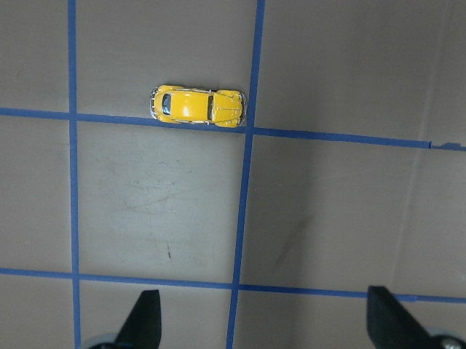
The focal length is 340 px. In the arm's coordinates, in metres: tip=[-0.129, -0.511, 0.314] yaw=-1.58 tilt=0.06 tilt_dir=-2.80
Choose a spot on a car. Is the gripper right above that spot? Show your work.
Car: at (175, 105)
Going straight down, the gripper lands at: (240, 177)
Error right in the picture ~ -0.079 m
Error up in the picture ~ 0.102 m
Picture right, in the arm's axes = (cos(yaw), sin(yaw)) = (cos(-1.58), sin(-1.58)) = (-0.009, -1.000)
Picture up, in the arm's axes = (-sin(yaw), cos(yaw)) = (1.000, -0.009)
Move = error right * picture right + error up * picture up = -0.079 * (-0.009, -1.000) + 0.102 * (1.000, -0.009) = (0.103, 0.078) m
Goal = tip + move = (-0.129, -0.511) + (0.103, 0.078) = (-0.026, -0.433) m
Length of the move = sqrt(0.103**2 + 0.078**2) = 0.129 m
Lined up (within 0.02 m)? 0.129 >= 0.02, so no
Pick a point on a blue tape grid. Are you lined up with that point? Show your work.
Blue tape grid: at (73, 116)
Going straight down, the gripper lands at: (240, 177)
Error right in the picture ~ -0.226 m
Error up in the picture ~ 0.092 m
Picture right, in the arm's axes = (cos(yaw), sin(yaw)) = (cos(-1.58), sin(-1.58)) = (-0.009, -1.000)
Picture up, in the arm's axes = (-sin(yaw), cos(yaw)) = (1.000, -0.009)
Move = error right * picture right + error up * picture up = -0.226 * (-0.009, -1.000) + 0.092 * (1.000, -0.009) = (0.094, 0.225) m
Goal = tip + move = (-0.129, -0.511) + (0.094, 0.225) = (-0.035, -0.286) m
Length of the move = sqrt(0.094**2 + 0.225**2) = 0.244 m
Lined up (within 0.02 m)? 0.244 >= 0.02, so no
